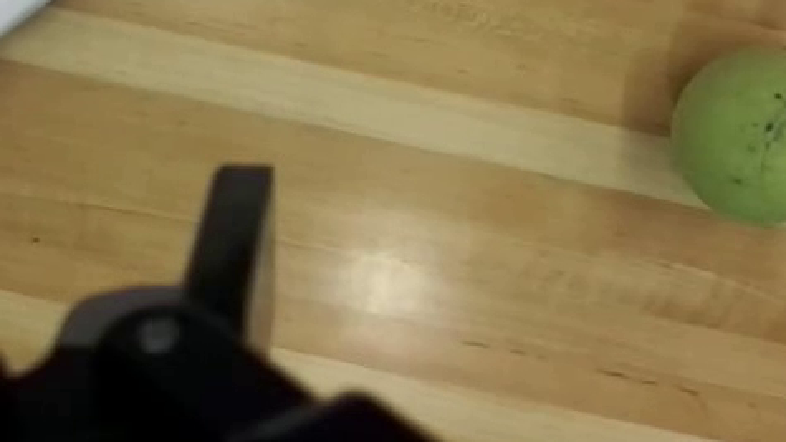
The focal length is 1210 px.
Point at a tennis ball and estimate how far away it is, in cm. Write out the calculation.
Position in the image: (762, 123)
Opposite edges: (763, 48), (763, 224)
Size in pixels = 224 - 48 = 176 px
Physical size ≈ 6.4 cm
Depth = focal length * physical size / size in pixels = 1210 * 6.4 / 176 = 44.0 cm
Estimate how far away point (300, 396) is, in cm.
10.2
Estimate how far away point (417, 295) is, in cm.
51.4
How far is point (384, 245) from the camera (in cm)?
50.6
